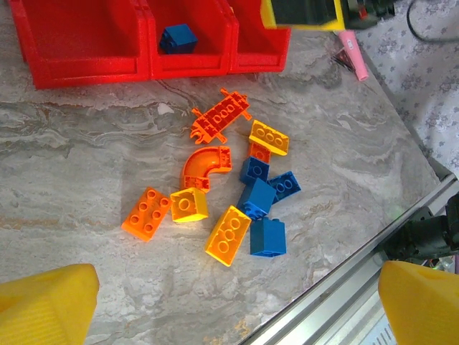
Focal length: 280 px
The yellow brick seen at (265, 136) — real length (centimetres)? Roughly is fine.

6 centimetres

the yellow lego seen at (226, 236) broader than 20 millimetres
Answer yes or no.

yes

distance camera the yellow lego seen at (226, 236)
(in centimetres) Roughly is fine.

33 centimetres

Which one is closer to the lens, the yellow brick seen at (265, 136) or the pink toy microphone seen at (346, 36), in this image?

the yellow brick

